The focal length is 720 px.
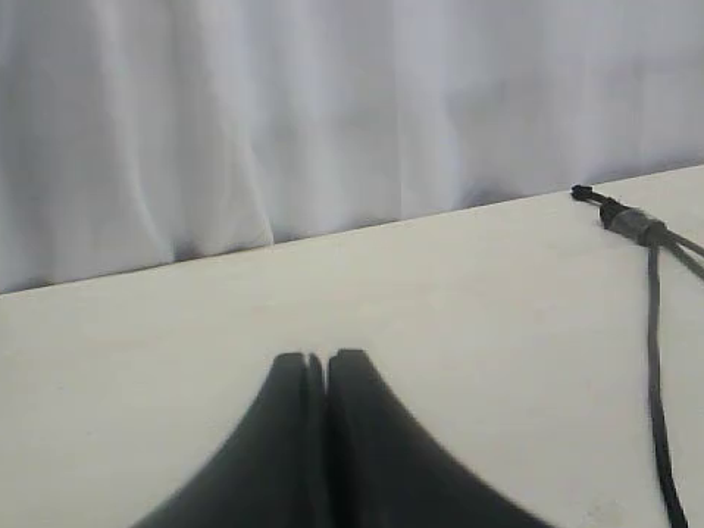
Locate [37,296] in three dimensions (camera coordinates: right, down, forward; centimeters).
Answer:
(-29.8, 3.1, 67.7)

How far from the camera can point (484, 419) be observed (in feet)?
1.501

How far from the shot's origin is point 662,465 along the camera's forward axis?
16.12 inches

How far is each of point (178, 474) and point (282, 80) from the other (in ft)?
1.217

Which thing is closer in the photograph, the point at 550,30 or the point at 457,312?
the point at 457,312

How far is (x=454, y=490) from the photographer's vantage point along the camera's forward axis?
7.5 centimetres

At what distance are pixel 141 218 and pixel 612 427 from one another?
17.49 inches

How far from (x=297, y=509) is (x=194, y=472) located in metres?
0.393

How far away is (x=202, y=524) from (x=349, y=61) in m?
0.633

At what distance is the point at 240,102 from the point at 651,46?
1.350ft

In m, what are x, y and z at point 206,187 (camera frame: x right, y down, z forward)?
(-0.138, -0.072, 0.677)

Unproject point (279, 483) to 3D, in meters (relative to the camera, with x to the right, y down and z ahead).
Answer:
(-0.008, 0.023, 0.077)

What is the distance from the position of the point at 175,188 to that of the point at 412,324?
26.9 centimetres

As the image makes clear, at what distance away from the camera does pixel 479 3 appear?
674mm

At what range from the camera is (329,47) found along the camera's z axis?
656 millimetres

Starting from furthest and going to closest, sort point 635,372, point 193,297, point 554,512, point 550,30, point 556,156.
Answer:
point 556,156 > point 550,30 > point 193,297 > point 635,372 > point 554,512

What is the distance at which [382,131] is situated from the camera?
0.701 metres

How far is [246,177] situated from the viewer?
67.9cm

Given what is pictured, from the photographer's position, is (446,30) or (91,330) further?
(446,30)

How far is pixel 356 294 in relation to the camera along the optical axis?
0.615 m

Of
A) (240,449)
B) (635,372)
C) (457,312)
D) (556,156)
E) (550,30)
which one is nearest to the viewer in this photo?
(240,449)

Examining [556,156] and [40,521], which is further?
[556,156]

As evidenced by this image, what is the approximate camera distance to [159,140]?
2.128ft
